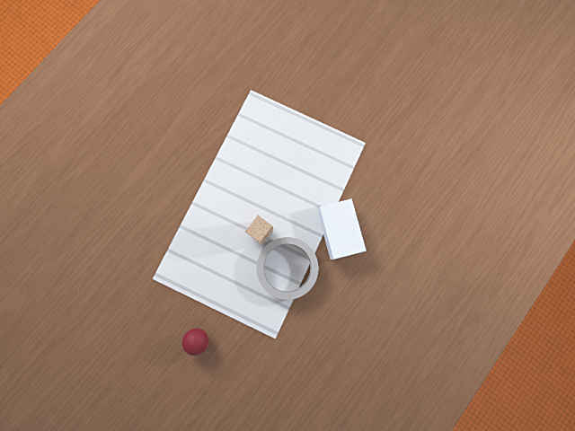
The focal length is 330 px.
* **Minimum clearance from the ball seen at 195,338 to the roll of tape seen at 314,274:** 11.2 cm
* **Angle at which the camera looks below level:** 83 degrees
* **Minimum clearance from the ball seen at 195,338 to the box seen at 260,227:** 15.9 cm
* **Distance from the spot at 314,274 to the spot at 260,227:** 12.0 cm
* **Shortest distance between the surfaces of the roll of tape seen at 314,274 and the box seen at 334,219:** 2.4 cm
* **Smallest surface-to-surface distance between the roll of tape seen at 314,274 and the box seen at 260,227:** 0.7 cm
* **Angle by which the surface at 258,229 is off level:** 0 degrees
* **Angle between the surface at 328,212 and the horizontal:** 0 degrees
